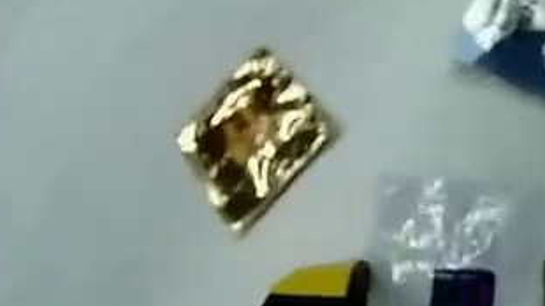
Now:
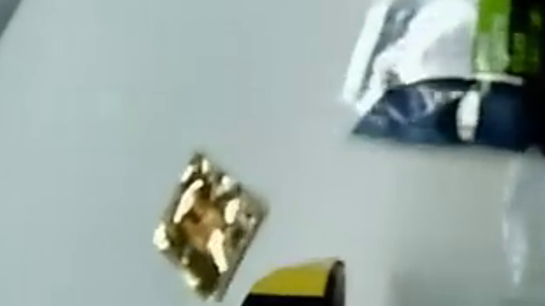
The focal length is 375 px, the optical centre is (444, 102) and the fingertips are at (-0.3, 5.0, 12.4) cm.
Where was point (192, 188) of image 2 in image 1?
[246, 88]
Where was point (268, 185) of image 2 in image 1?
[344, 105]
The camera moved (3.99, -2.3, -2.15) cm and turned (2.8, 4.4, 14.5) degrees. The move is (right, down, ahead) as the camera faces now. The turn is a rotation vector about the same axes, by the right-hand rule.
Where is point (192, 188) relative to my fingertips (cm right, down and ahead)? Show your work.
Match in image 1: (246, 88)
Lens distortion: too large to triangulate
Depth ≈ 17.0 cm
Right of the camera ≈ -14.1 cm
Down from the camera ≈ 4.8 cm
From the fingertips = (right, down, depth) − fingertips = (-14.1, 4.8, 17.0) − (-0.3, 5.0, 12.4) = (-13.8, -0.2, 4.6) cm
Between the fingers? no
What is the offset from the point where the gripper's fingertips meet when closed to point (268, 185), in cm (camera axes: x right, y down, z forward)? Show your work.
Match in image 1: (344, 105)
Lens distortion: too large to triangulate
Depth ≈ 17.0 cm
Right of the camera ≈ -8.9 cm
Down from the camera ≈ 4.2 cm
From the fingertips = (right, down, depth) − fingertips = (-8.9, 4.2, 17.0) − (-0.3, 5.0, 12.4) = (-8.6, -0.8, 4.6) cm
Between the fingers? no
